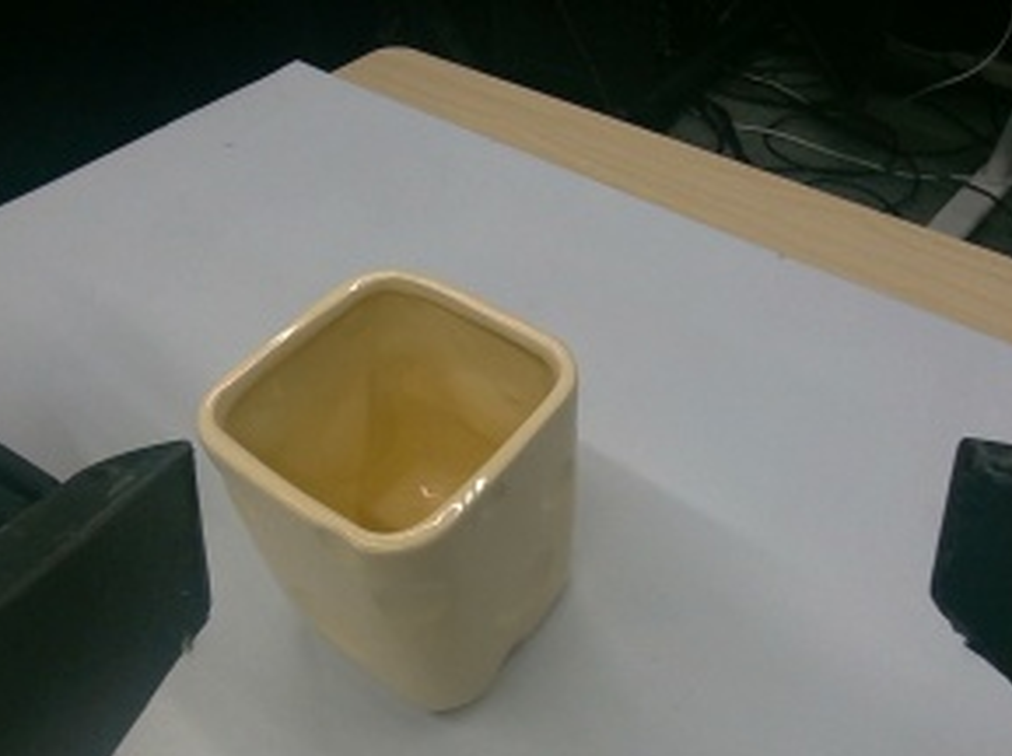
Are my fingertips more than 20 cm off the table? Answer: No
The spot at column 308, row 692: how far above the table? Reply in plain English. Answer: The spot at column 308, row 692 is 0.0 cm above the table.
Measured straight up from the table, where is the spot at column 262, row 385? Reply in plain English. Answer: The spot at column 262, row 385 is 10.3 cm above the table.
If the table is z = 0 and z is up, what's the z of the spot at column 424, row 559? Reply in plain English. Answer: Measured up from the table, the spot at column 424, row 559 is at 10.3 cm.
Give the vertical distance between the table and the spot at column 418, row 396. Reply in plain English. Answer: Measured up from the table, the spot at column 418, row 396 is at 6.4 cm.
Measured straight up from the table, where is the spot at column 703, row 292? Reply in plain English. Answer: The spot at column 703, row 292 is 0.0 cm above the table.
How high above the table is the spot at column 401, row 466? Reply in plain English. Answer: The spot at column 401, row 466 is 3.1 cm above the table.
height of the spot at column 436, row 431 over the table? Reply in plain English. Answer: The spot at column 436, row 431 is 4.8 cm above the table.
